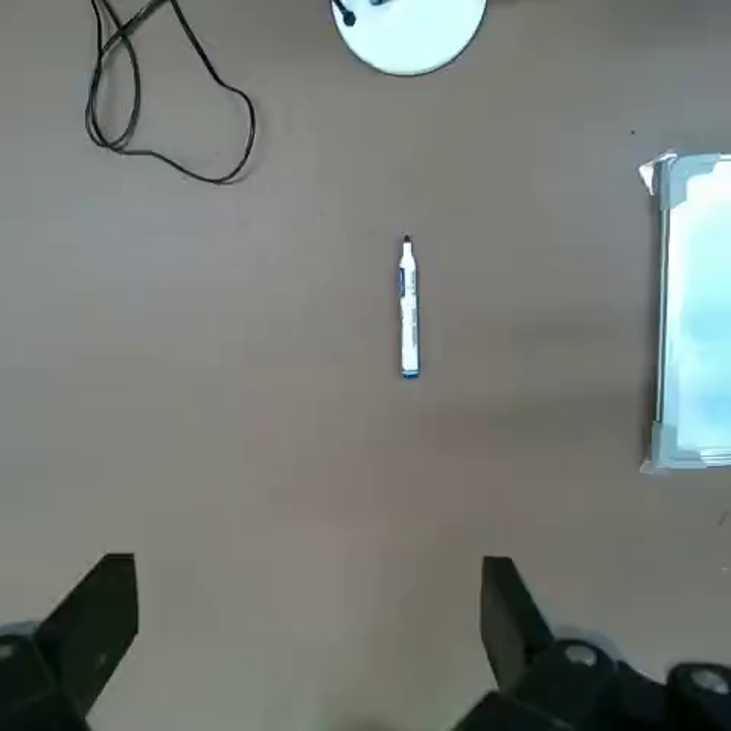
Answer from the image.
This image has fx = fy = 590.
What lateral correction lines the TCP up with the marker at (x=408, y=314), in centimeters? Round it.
6 cm to the right
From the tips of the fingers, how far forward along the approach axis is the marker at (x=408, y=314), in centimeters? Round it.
~43 cm
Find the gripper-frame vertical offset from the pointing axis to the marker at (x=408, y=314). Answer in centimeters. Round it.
5 cm up
